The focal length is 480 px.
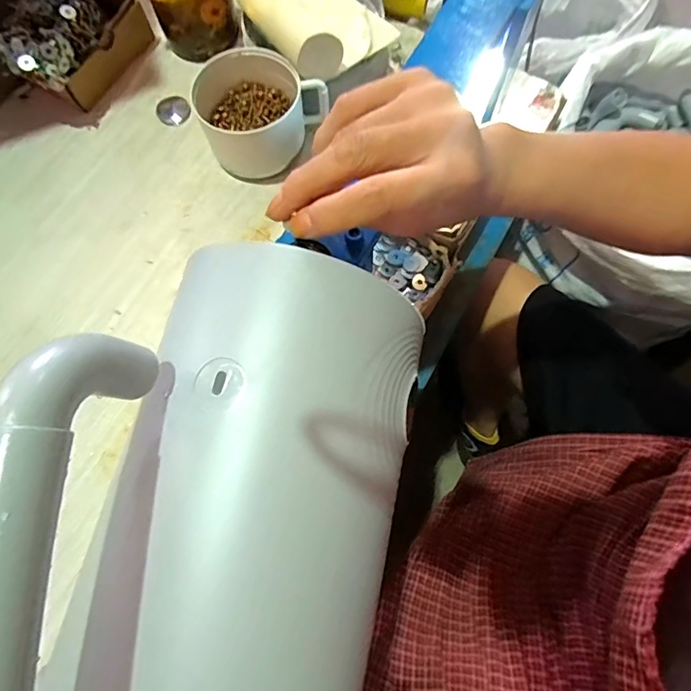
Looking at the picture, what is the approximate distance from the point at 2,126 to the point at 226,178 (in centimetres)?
27.9

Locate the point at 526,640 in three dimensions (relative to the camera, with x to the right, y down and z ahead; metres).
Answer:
(0.163, 0.265, 0.431)

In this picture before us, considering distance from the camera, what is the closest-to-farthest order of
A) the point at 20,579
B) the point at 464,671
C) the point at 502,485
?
the point at 20,579
the point at 464,671
the point at 502,485

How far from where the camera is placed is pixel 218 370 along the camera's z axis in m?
0.220

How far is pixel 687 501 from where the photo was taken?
0.999ft

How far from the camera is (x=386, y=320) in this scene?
0.251 meters

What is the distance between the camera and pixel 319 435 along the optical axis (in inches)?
8.57

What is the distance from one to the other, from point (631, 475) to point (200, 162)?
577 mm

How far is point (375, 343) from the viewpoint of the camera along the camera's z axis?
0.246 m

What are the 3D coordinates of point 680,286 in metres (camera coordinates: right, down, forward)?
(0.384, -0.068, 0.549)

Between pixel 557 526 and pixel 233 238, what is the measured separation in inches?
17.87

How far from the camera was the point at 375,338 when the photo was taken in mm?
246

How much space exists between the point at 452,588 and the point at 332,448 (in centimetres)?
32.8

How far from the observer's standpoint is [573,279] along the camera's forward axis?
666 mm

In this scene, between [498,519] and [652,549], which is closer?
[652,549]

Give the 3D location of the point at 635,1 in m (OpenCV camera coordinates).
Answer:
(0.415, -0.492, 0.686)

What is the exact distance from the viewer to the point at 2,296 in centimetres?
49.1

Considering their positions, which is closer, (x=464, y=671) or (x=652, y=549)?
(x=652, y=549)

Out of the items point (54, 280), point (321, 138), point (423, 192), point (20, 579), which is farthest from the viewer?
point (54, 280)

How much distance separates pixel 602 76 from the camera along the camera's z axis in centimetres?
68.0

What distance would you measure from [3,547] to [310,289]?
153mm

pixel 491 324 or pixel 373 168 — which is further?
pixel 491 324

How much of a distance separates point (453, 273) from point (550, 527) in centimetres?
28.5
